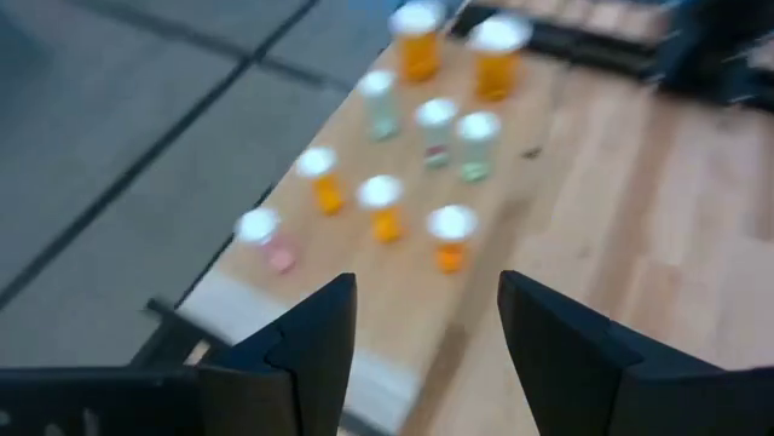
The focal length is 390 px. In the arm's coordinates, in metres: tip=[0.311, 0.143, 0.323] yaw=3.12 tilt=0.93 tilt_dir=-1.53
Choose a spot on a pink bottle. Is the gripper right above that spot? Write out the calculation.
Pink bottle: pixel (256, 231)
Spot straight below the gripper: (427, 424)
Offset right in the picture ≈ -0.117 m
Offset up in the picture ≈ 0.102 m
Picture right, in the arm's axes = (cos(yaw), sin(yaw)) = (cos(3.12), sin(3.12)) = (-1.000, 0.022)
Picture up, in the arm's axes = (-sin(yaw), cos(yaw)) = (-0.022, -1.000)
Move = offset right · picture right + offset up · picture up = -0.117 · (-1.000, 0.022) + 0.102 · (-0.022, -1.000) = (0.115, -0.105) m
New position = tip + move = (0.311, 0.143) + (0.115, -0.105) = (0.426, 0.038) m
Distance to move = √(0.115² + (-0.105)²) = 0.156 m
Lined up (within 0.02 m)? 0.156 ≥ 0.02, so no
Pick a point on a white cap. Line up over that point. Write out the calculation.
White cap: pixel (380, 191)
Spot straight below the gripper: (427, 424)
Offset right in the picture ≈ -0.029 m
Offset up in the picture ≈ 0.129 m
Picture right, in the arm's axes = (cos(yaw), sin(yaw)) = (cos(3.12), sin(3.12)) = (-1.000, 0.022)
Picture up, in the arm's axes = (-sin(yaw), cos(yaw)) = (-0.022, -1.000)
Move = offset right · picture right + offset up · picture up = -0.029 · (-1.000, 0.022) + 0.129 · (-0.022, -1.000) = (0.026, -0.130) m
New position = tip + move = (0.311, 0.143) + (0.026, -0.130) = (0.337, 0.013) m
Distance to move = √(0.026² + (-0.130)²) = 0.133 m
Already lined up (within 0.02 m)? 0.133 ≥ 0.02, so no
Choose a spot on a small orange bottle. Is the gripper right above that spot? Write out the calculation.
Small orange bottle: pixel (501, 35)
Spot straight below the gripper: (427, 424)
Offset right in the picture ≈ 0.080 m
Offset up in the picture ≈ 0.291 m
Picture right, in the arm's axes = (cos(yaw), sin(yaw)) = (cos(3.12), sin(3.12)) = (-1.000, 0.022)
Picture up, in the arm's axes = (-sin(yaw), cos(yaw)) = (-0.022, -1.000)
Move = offset right · picture right + offset up · picture up = 0.080 · (-1.000, 0.022) + 0.291 · (-0.022, -1.000) = (-0.086, -0.289) m
New position = tip + move = (0.311, 0.143) + (-0.086, -0.289) = (0.225, -0.146) m
Distance to move = √((-0.086)² + (-0.289)²) = 0.302 m
Lined up (within 0.02 m)? 0.302 ≥ 0.02, so no
